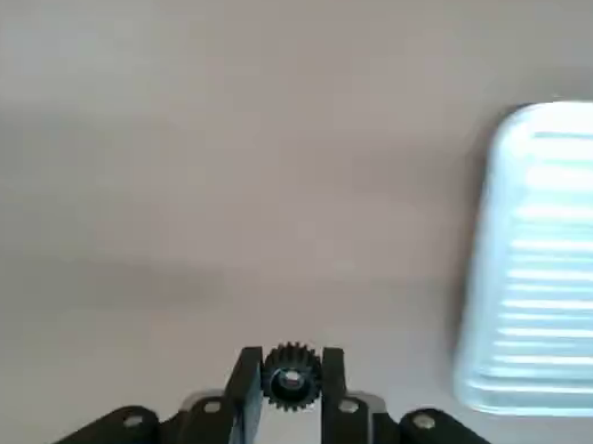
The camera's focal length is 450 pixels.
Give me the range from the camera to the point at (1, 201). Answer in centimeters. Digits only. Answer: 26.2
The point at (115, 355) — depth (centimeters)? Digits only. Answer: 28.8
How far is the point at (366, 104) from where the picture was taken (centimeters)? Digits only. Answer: 24.9
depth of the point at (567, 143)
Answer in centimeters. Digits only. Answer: 25.3
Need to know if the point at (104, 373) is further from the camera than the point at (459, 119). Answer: Yes
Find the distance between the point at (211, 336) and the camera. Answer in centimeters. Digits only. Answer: 28.5
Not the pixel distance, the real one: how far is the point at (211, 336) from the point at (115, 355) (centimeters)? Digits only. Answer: 6.3
